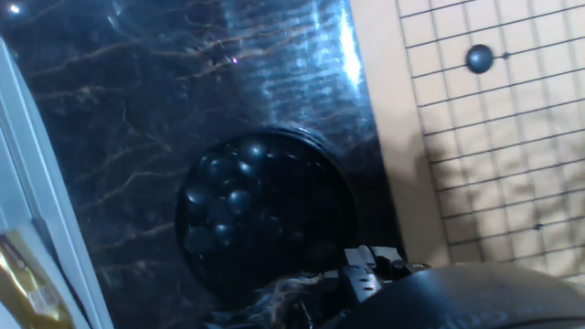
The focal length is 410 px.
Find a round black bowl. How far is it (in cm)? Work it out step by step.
Location: (267, 218)
Edges: (179, 245), (344, 179)
Apparent span = √((344 - 179)² + (245 - 179)²) = 178 px
Physical span ≈ 12.3 cm
Distance = focal length · physical span / apparent span = 410 · 12.3 / 178 = 28.3 cm
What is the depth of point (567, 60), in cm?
31.0
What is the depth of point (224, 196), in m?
0.288
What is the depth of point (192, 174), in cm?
28.2
